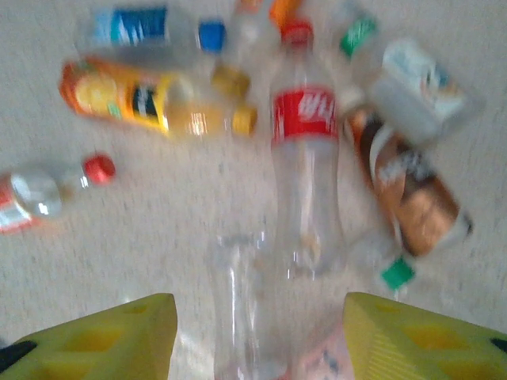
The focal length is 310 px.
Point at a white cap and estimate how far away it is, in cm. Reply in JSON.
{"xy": [352, 96], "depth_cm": 29.2}
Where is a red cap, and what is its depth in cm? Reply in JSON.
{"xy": [99, 168], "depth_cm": 30.6}
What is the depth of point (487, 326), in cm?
27.1
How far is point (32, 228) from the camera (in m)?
0.355
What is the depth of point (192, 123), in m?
0.305
